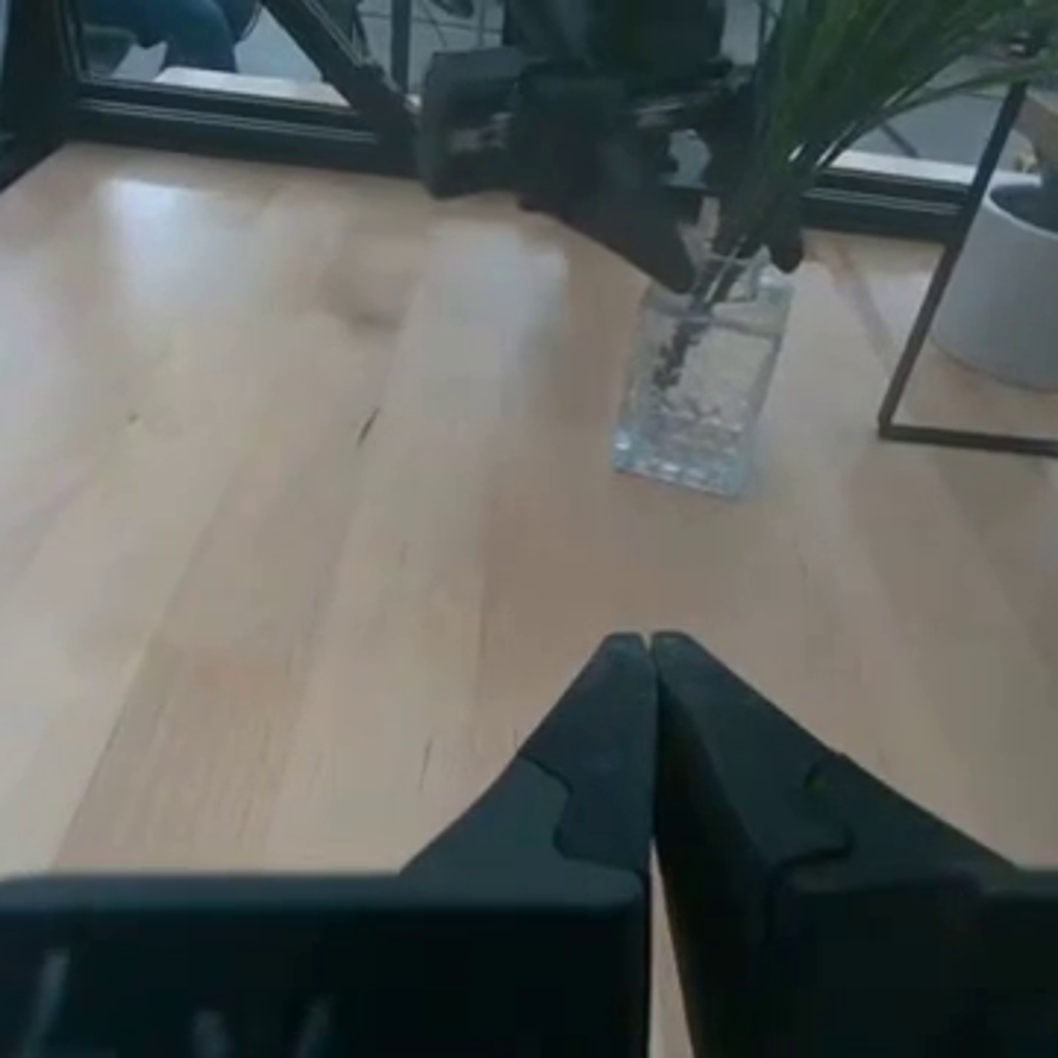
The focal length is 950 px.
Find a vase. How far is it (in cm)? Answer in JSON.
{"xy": [712, 333], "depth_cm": 34.9}
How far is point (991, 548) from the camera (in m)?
0.360
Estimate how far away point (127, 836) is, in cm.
22.5
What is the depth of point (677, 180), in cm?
33.7
